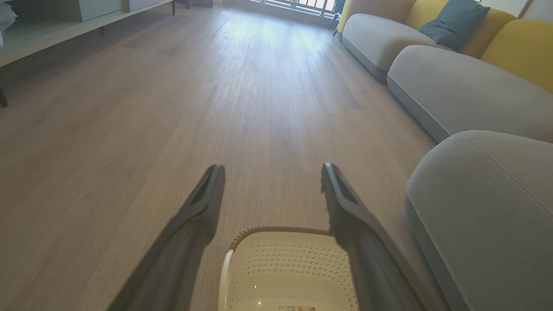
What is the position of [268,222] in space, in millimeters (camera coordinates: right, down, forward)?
(-22, 183, 691)

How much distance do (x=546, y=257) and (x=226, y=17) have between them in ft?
9.434

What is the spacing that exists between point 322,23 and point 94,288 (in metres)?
3.501

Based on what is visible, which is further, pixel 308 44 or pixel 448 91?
pixel 308 44

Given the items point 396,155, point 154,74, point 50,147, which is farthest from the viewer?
point 154,74

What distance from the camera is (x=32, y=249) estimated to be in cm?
52.5

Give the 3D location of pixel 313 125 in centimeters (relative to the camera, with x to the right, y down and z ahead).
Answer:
(17.0, -14.1, 115.3)

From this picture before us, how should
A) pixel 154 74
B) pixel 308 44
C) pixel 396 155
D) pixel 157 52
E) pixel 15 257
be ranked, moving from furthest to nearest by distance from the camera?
pixel 308 44, pixel 157 52, pixel 154 74, pixel 396 155, pixel 15 257

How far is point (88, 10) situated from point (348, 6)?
7.561ft

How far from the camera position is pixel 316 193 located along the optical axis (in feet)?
2.654

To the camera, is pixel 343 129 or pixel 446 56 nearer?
pixel 343 129

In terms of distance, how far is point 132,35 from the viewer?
5.363 feet

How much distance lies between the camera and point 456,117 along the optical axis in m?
1.071

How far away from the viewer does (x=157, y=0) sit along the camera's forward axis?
175.3 centimetres

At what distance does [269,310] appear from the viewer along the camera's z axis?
0.513m

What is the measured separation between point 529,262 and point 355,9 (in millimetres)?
2673

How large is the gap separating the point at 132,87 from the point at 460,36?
6.631 ft

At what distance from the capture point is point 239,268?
0.491m

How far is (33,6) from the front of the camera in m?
1.051

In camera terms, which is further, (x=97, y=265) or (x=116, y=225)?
(x=116, y=225)

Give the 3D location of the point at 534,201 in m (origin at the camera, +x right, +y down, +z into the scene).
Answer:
(0.448, 0.081, 0.411)

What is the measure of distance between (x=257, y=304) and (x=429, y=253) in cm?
43.3

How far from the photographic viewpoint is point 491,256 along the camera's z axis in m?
0.448
